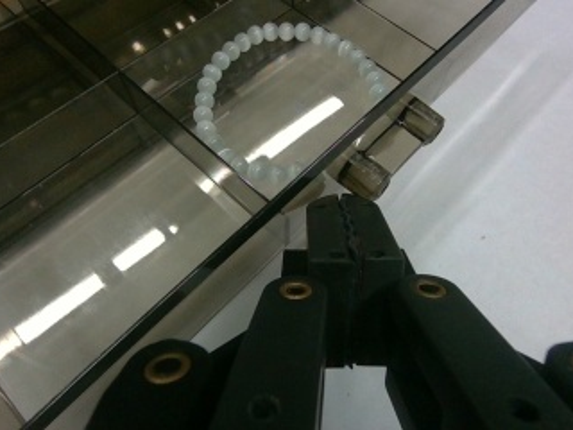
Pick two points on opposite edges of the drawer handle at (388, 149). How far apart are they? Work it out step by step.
Actual size ≈ 2.9 cm
Endpoints: (349, 189), (430, 108)
Size in the image = √((430 - 349)² + (189 - 108)²) = 115 px
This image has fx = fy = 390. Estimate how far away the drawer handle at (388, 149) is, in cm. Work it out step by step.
Distance from the camera = focal length × actual size / size in the image = 390 × 2.9 / 115 = 9.8 cm
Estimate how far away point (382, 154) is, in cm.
9.5
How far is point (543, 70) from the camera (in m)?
0.175
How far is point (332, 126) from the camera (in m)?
0.164
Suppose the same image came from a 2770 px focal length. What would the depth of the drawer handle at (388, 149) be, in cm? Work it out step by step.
Distance from the camera = focal length × actual size / size in the image = 2770 × 2.9 / 115 = 69.9 cm
